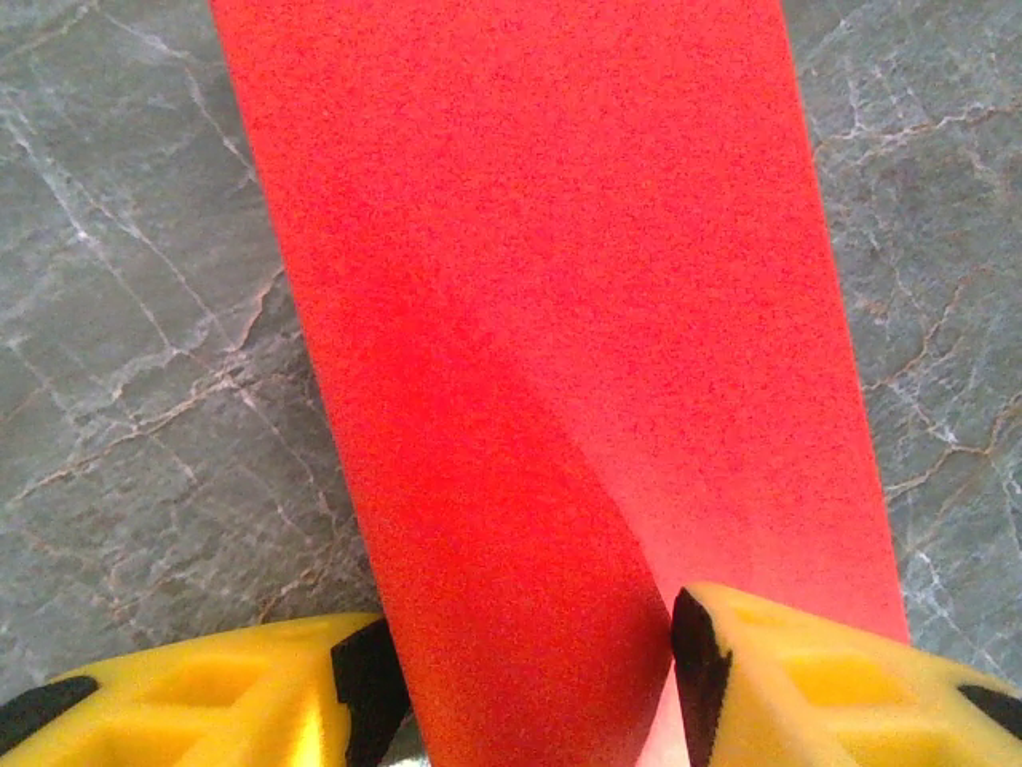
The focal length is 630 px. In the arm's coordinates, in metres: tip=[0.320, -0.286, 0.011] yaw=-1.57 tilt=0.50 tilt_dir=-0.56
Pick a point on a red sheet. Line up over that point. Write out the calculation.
Red sheet: at (545, 208)
Spot straight below the gripper: (511, 617)
Gap right in the picture ≈ 0.006 m
Gap up in the picture ≈ 0.060 m
Picture right, in the arm's axes = (cos(yaw), sin(yaw)) = (cos(-1.57), sin(-1.57)) = (0.001, -1.000)
Picture up, in the arm's axes = (-sin(yaw), cos(yaw)) = (1.000, 0.001)
Move = gap right × picture right + gap up × picture up = 0.006 × (0.001, -1.000) + 0.060 × (1.000, 0.001) = (0.060, -0.006) m
New position = tip + move = (0.320, -0.286) + (0.060, -0.006) = (0.380, -0.292) m
Length of the move = √(0.060² + (-0.006)²) = 0.060 m
Lined up before moving (within 0.02 m)? 0.060 ≥ 0.02, so no
